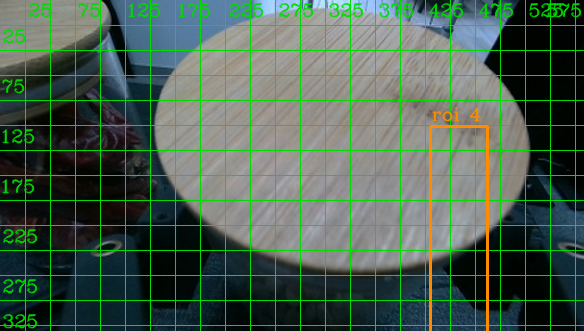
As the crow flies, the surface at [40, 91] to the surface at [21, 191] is 4.0 cm.
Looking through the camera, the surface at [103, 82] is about 10.3 cm away.
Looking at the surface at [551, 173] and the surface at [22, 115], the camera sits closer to the surface at [22, 115].
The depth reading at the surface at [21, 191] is 10.1 cm.
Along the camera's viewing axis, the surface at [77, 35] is 8.9 cm out.
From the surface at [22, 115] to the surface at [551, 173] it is 195.8 cm.
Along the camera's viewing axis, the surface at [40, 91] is 8.4 cm out.
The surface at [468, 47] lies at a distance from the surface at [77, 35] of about 315.1 cm.
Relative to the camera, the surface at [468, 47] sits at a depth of 259.9 cm.
